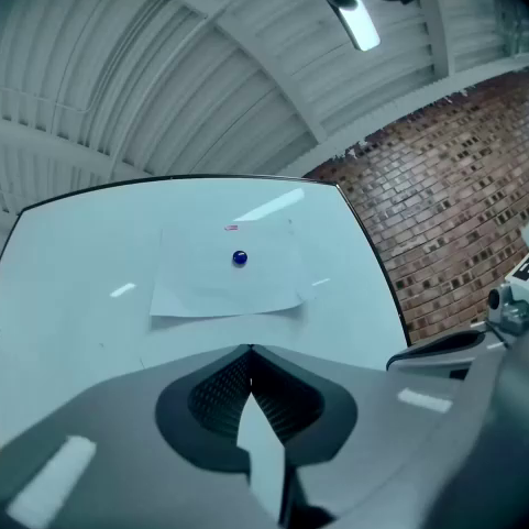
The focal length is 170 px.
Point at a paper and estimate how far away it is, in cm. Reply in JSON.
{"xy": [198, 280], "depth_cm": 30.3}
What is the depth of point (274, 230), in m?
0.388
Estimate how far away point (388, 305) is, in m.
0.353
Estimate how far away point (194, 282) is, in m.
0.301
